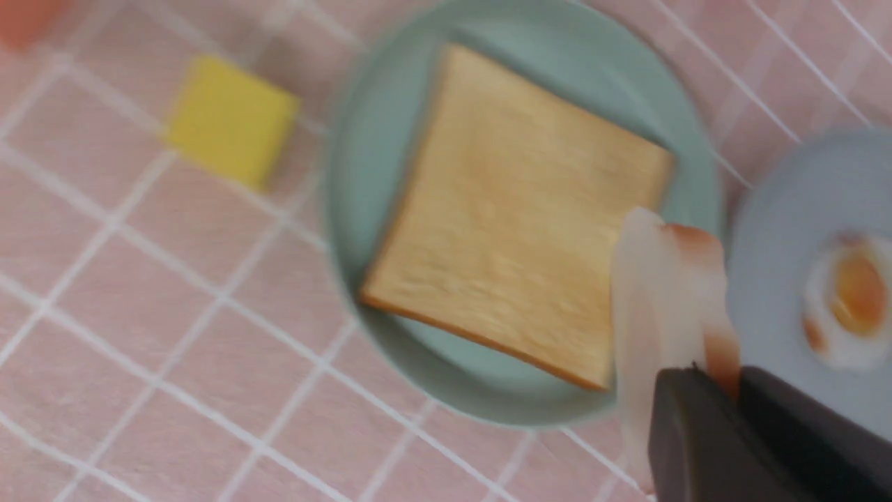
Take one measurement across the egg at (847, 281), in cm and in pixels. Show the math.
Actual size ≈ 7.4 cm
Opposite edges: (847, 233), (847, 369)
Size in the image = 369 - 233 = 136 px
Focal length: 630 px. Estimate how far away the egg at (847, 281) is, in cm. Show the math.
Distance = focal length * actual size / size in the image = 630 * 7.4 / 136 = 34.3 cm
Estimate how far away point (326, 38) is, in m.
0.27
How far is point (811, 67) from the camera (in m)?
0.35
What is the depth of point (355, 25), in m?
0.28
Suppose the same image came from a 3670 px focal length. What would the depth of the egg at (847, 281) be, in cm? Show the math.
Distance = focal length * actual size / size in the image = 3670 * 7.4 / 136 = 199.7 cm
